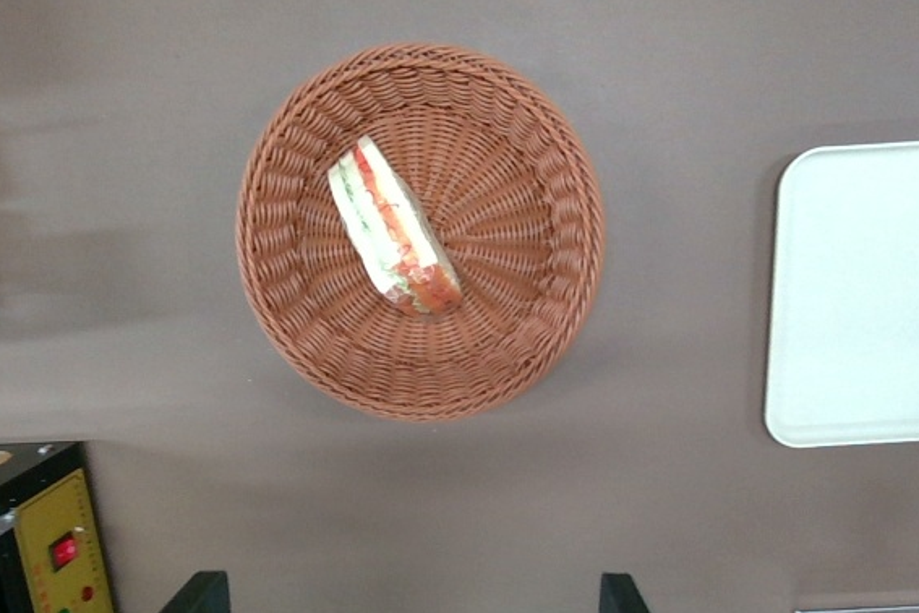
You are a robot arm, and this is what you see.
the basket seen at (x=543, y=307) forward offset from the gripper tips along the gripper's axis (centimeters): 38.7
the sandwich seen at (x=393, y=227) forward offset from the gripper tips along the gripper's axis (centimeters): 30.7
sideways move to the sandwich seen at (x=393, y=227) (centimeters; positive means right): -3.8
the basket seen at (x=543, y=307) side-to-side offset from the gripper axis (centimeters; count right as positive): 8.0
Aim at the basket seen at (x=543, y=307) image vertical direction: up
